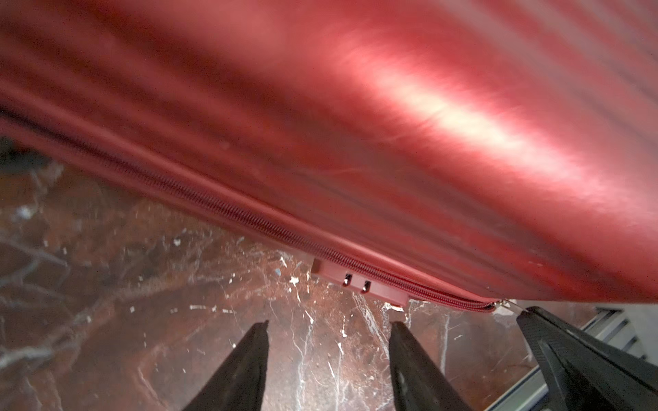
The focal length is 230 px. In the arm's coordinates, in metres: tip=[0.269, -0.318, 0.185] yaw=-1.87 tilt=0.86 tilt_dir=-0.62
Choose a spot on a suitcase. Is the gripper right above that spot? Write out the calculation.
Suitcase: pixel (428, 141)
Spot straight below the gripper: (273, 308)
Error right in the picture ≈ 0.017 m
Error up in the picture ≈ 0.058 m
Picture right, in the arm's axes = (cos(yaw), sin(yaw)) = (cos(-1.87), sin(-1.87)) = (-0.295, -0.956)
Picture up, in the arm's axes = (-sin(yaw), cos(yaw)) = (0.956, -0.295)
Move = error right × picture right + error up × picture up = 0.017 × (-0.295, -0.956) + 0.058 × (0.956, -0.295) = (0.050, -0.033) m
New position = tip + move = (0.269, -0.318) + (0.050, -0.033) = (0.319, -0.351) m
Distance to move = √(0.050² + (-0.033)²) = 0.060 m
Lined up (within 0.02 m)? 0.060 ≥ 0.02, so no
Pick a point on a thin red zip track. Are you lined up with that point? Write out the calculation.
Thin red zip track: pixel (204, 200)
Spot straight below the gripper: (273, 308)
Error right in the picture ≈ -0.062 m
Error up in the picture ≈ 0.066 m
Picture right, in the arm's axes = (cos(yaw), sin(yaw)) = (cos(-1.87), sin(-1.87)) = (-0.295, -0.956)
Picture up, in the arm's axes = (-sin(yaw), cos(yaw)) = (0.956, -0.295)
Move = error right × picture right + error up × picture up = -0.062 × (-0.295, -0.956) + 0.066 × (0.956, -0.295) = (0.081, 0.040) m
New position = tip + move = (0.269, -0.318) + (0.081, 0.040) = (0.350, -0.278) m
Distance to move = √(0.081² + 0.040²) = 0.090 m
Lined up (within 0.02 m)? 0.090 ≥ 0.02, so no
